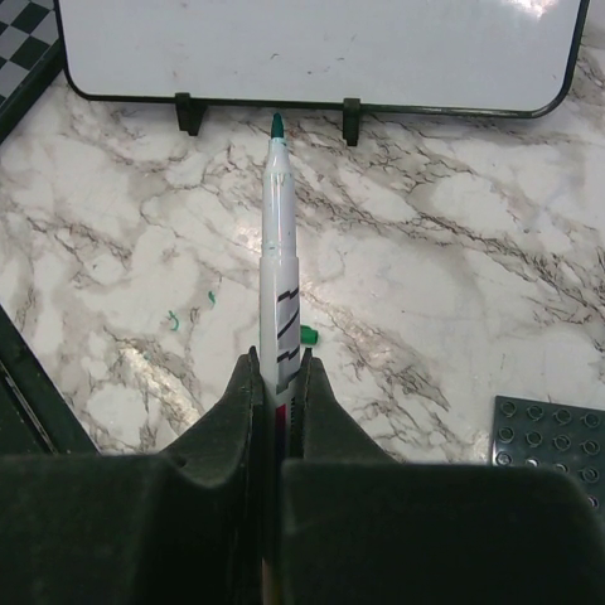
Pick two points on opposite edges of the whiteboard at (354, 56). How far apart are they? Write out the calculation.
Physical size ≈ 41.3 cm
Edges: (67, 56), (575, 56)
Size in the image = 575 - 67 = 508 px
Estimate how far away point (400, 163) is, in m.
0.397
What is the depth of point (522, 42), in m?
0.342
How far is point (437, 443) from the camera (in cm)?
32.6
